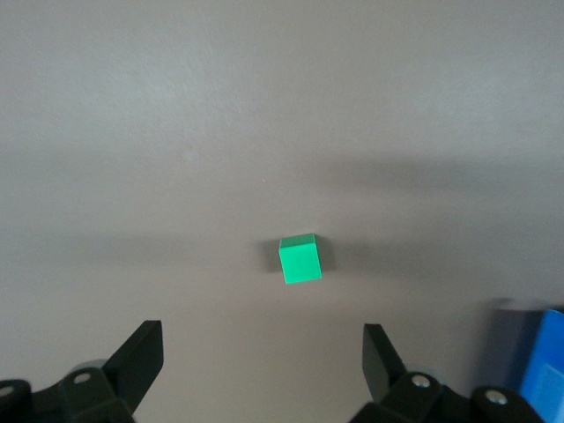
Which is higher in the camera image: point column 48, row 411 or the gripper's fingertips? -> the gripper's fingertips
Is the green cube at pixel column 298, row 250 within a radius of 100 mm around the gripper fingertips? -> no
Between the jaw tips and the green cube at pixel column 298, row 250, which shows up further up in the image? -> the green cube at pixel column 298, row 250
